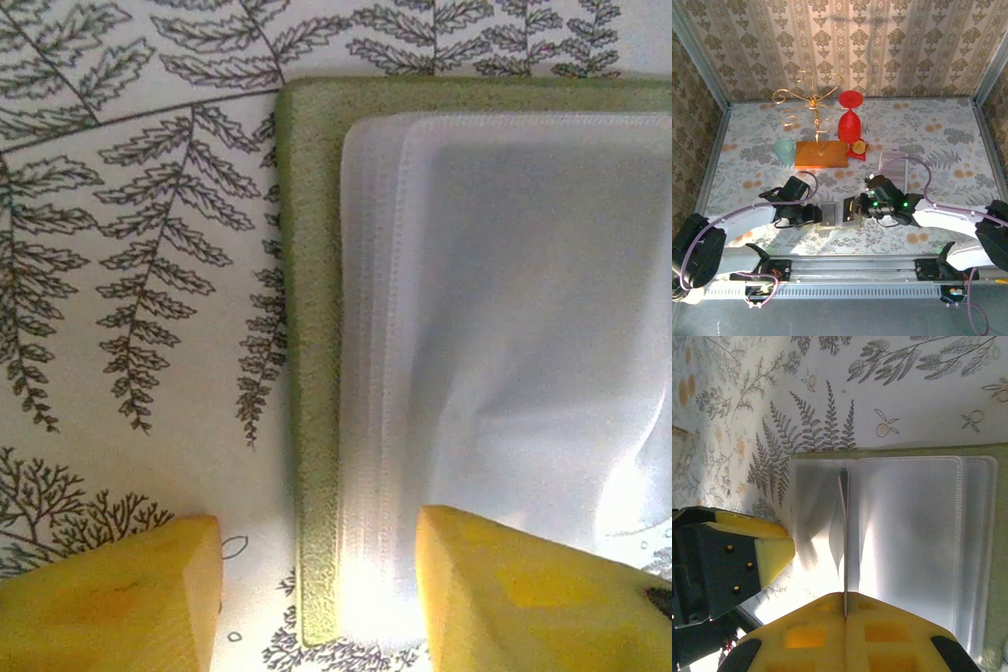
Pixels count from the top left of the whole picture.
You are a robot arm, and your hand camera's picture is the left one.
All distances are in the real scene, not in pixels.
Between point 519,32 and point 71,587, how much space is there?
105 millimetres

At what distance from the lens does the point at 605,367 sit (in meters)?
0.115

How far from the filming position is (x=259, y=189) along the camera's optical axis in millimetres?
76

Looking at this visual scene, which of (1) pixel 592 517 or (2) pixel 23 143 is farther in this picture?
(1) pixel 592 517

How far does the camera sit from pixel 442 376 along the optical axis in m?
0.095

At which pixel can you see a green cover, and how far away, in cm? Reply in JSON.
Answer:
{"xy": [311, 349], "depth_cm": 8.8}

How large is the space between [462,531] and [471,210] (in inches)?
1.90

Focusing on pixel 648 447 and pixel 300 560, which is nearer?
pixel 300 560

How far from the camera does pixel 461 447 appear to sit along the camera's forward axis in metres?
0.103

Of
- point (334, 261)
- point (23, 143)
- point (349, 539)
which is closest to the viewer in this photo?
point (23, 143)

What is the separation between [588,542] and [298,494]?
9.1 centimetres

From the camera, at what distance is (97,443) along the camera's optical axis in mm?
77

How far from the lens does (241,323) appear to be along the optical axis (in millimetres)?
81

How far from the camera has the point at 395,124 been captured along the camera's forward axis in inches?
3.03

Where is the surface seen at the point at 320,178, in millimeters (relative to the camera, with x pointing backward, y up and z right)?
(-79, 23, -2)

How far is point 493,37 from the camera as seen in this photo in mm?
86

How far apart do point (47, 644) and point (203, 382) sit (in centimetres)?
3.8

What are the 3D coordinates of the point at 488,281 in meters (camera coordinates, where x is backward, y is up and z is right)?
(-0.091, 0.009, 0.025)
